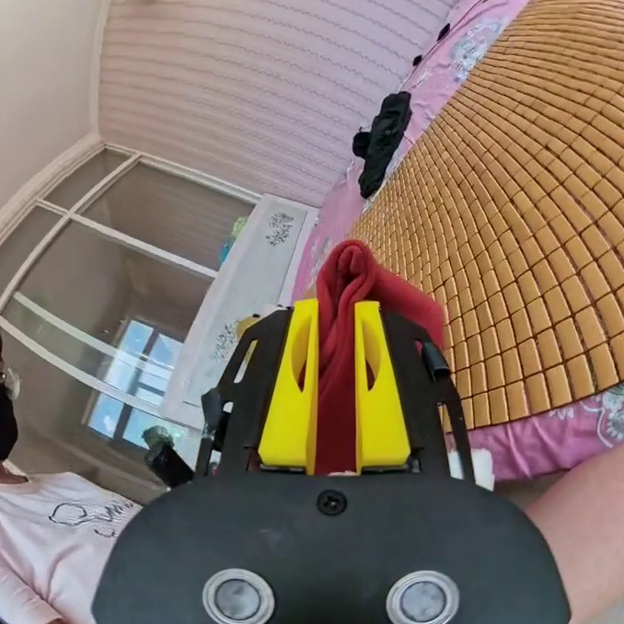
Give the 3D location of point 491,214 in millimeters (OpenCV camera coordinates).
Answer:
(295, -159, 341)

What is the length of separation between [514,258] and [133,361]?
1.838m

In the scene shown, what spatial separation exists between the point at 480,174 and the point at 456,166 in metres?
0.110

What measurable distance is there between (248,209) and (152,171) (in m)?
1.117

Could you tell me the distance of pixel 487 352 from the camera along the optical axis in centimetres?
28.8

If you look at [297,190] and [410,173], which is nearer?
[410,173]

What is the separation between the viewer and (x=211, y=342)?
4.935ft

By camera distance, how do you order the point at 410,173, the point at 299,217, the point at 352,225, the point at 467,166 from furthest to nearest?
the point at 299,217
the point at 352,225
the point at 410,173
the point at 467,166

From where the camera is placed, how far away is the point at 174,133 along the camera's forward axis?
1853mm

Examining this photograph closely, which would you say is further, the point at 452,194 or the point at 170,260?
the point at 170,260

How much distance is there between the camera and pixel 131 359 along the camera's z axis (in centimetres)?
140.5

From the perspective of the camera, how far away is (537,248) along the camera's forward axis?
244 mm

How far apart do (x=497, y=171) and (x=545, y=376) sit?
1.191ft

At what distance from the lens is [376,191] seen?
982 millimetres

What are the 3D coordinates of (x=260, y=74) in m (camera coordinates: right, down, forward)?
(-0.429, -1.745, 1.400)

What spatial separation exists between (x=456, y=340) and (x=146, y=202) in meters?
2.543

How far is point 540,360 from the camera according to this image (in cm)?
21.0

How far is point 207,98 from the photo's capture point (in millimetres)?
1576

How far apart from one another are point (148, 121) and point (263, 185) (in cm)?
132.6

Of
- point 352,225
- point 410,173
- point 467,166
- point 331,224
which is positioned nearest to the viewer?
point 467,166

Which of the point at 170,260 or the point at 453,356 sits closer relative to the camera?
the point at 453,356

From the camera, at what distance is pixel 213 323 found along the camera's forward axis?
61.65 inches

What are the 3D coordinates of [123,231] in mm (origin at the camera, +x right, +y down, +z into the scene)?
(-1549, -628, 1738)
